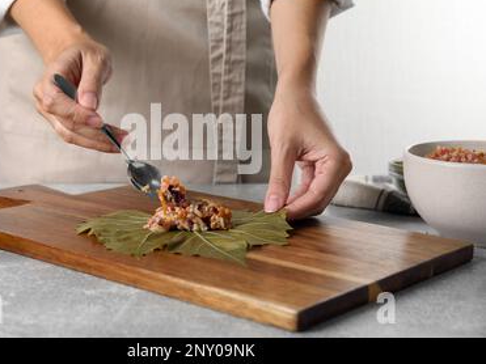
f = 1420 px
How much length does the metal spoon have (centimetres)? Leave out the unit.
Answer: 14.0
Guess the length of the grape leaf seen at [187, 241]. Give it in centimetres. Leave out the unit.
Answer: 16.5
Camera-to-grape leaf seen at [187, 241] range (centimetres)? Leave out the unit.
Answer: 110.2
